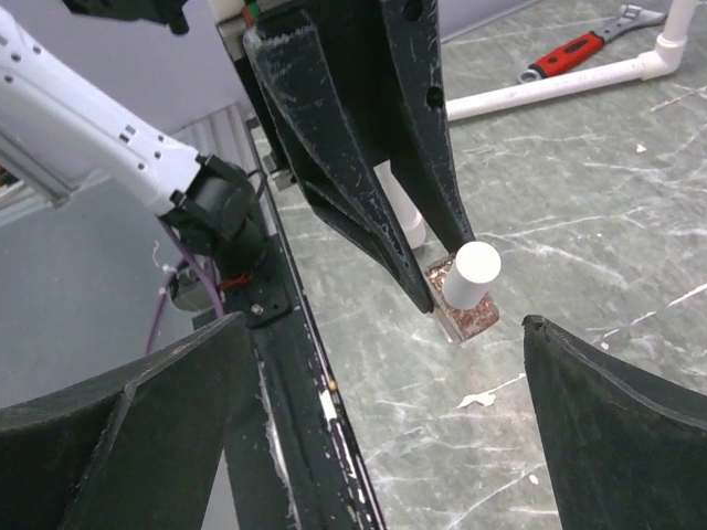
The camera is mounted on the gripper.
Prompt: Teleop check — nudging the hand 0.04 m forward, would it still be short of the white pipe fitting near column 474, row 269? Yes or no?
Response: No

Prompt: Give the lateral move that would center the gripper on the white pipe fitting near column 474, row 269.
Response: Right by 0.031 m

